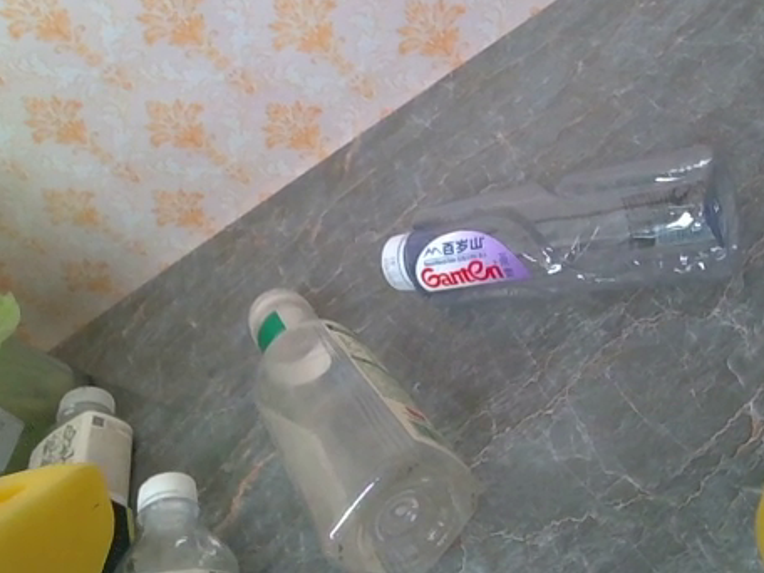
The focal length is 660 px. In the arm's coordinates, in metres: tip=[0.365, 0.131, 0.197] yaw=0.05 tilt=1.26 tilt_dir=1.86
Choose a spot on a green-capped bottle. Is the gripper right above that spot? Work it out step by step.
Green-capped bottle: at (351, 449)
Going straight down, the gripper lands: below the picture
Error right in the picture ≈ -0.128 m
Error up in the picture ≈ 0.084 m
Picture right, in the arm's axes = (cos(yaw), sin(yaw)) = (cos(0.05), sin(0.05)) = (0.999, 0.050)
Picture up, in the arm's axes = (-sin(yaw), cos(yaw)) = (-0.050, 0.999)
Move = error right · picture right + error up · picture up = -0.128 · (0.999, 0.050) + 0.084 · (-0.050, 0.999) = (-0.132, 0.078) m
New position = tip + move = (0.365, 0.131) + (-0.132, 0.078) = (0.233, 0.209) m
Distance to move = √((-0.132)² + 0.078²) = 0.153 m
Lined up (within 0.02 m)? 0.153 ≥ 0.02, so no
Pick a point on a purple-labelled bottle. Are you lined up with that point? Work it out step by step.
Purple-labelled bottle: at (560, 247)
Going straight down, the gripper lands: below the picture
Error right in the picture ≈ -0.029 m
Error up in the picture ≈ 0.159 m
Picture right, in the arm's axes = (cos(yaw), sin(yaw)) = (cos(0.05), sin(0.05)) = (0.999, 0.050)
Picture up, in the arm's axes = (-sin(yaw), cos(yaw)) = (-0.050, 0.999)
Move = error right · picture right + error up · picture up = -0.029 · (0.999, 0.050) + 0.159 · (-0.050, 0.999) = (-0.037, 0.157) m
New position = tip + move = (0.365, 0.131) + (-0.037, 0.157) = (0.328, 0.288) m
Distance to move = √((-0.037)² + 0.157²) = 0.161 m
Lined up (within 0.02 m)? 0.161 ≥ 0.02, so no
